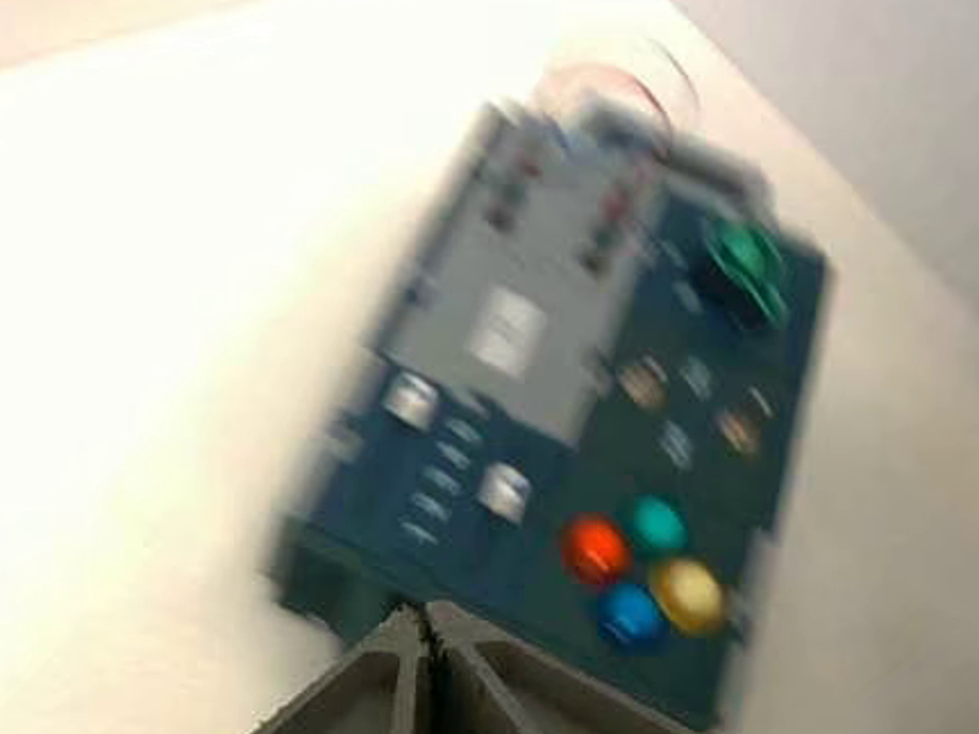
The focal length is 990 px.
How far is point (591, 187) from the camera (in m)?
0.572
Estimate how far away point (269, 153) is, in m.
0.659
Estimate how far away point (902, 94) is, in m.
0.692
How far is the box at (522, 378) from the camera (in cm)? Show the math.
Actual size ≈ 22.7 cm
Edge pixels: (374, 338), (790, 451)
Size in pixels = √((790 − 374)² + (451 − 338)²) = 431 px
Distance from the camera = focal length × actual size ÷ size in pixels = 990 × 22.7 ÷ 431 = 52.1 cm
